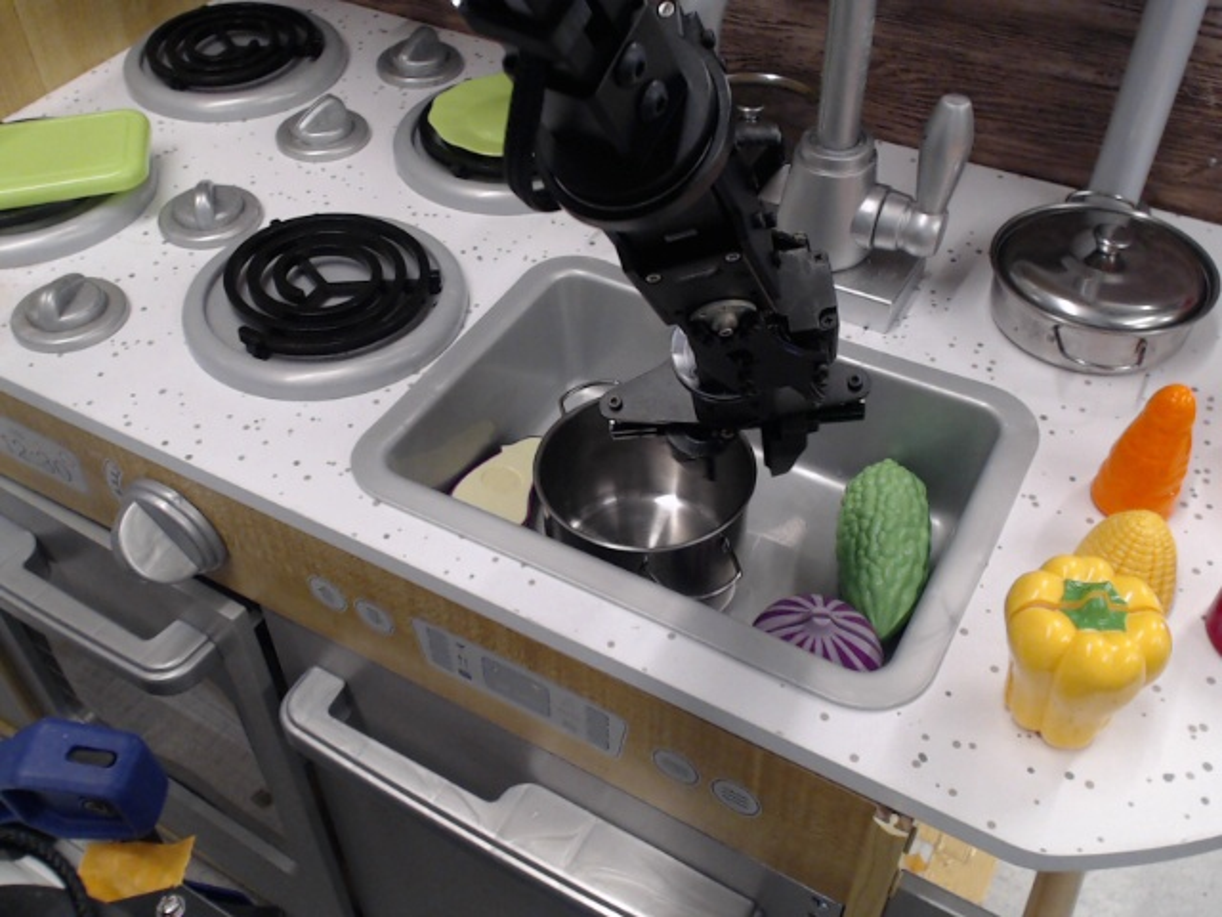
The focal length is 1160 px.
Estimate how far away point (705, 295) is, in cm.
33.0
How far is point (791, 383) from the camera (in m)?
0.388
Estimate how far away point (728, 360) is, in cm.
36.4
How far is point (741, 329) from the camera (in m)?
0.345
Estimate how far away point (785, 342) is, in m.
0.361
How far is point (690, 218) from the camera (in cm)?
30.1
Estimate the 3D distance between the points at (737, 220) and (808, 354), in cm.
8.1
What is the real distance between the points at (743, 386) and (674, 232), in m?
0.091
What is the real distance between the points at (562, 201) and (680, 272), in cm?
5.1
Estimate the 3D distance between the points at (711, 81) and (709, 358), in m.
0.106
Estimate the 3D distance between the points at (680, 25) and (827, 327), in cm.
11.4
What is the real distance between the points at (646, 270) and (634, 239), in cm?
1.0
